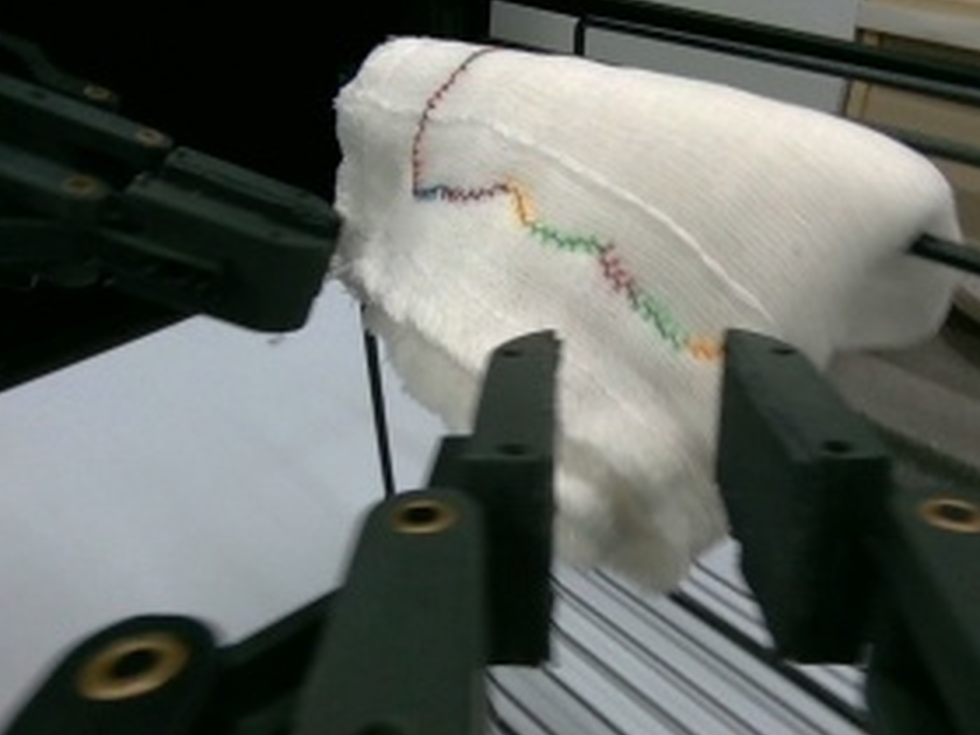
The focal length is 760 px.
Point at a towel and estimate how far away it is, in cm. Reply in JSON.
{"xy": [638, 211], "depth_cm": 13.9}
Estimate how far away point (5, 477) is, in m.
0.433
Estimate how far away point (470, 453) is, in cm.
7.3
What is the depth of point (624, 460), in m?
0.123
